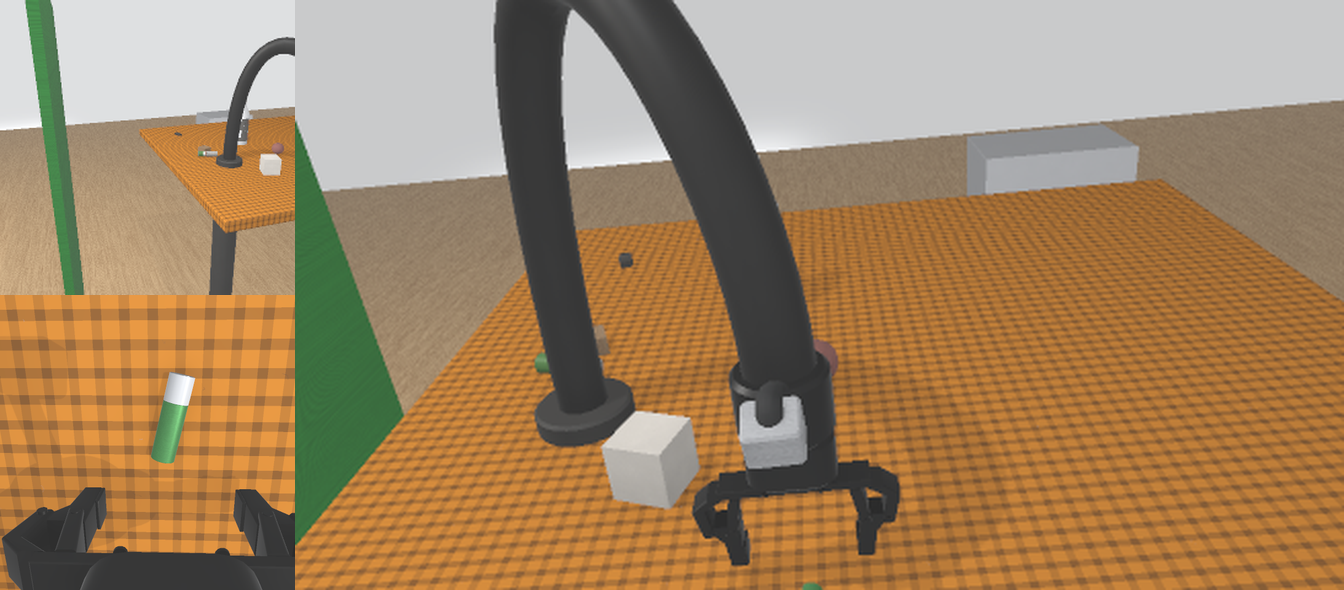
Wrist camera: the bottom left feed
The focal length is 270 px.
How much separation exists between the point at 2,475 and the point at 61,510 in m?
0.07

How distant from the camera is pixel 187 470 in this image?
171mm

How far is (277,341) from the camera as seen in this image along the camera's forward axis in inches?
5.70

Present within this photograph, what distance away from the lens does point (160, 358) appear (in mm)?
153

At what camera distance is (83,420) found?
0.548ft

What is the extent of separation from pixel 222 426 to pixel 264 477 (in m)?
0.04

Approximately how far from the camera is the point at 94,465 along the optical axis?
0.17 metres

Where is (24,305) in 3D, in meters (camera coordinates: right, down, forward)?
(-0.066, -0.074, 0.151)

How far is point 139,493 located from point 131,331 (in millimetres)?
98

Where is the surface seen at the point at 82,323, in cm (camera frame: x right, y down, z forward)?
(-3.6, -6.5, 15.1)

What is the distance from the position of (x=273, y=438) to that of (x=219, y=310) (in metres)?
0.08

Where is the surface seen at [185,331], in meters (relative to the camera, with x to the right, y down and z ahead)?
(0.021, -0.060, 0.148)

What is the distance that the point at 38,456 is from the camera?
0.18 meters

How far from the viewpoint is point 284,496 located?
0.559 feet

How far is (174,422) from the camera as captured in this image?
14.8 centimetres

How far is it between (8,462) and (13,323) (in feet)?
0.28

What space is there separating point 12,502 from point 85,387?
95mm

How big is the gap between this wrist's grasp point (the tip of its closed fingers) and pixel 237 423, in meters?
0.06

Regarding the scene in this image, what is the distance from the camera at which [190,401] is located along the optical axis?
15.8 cm
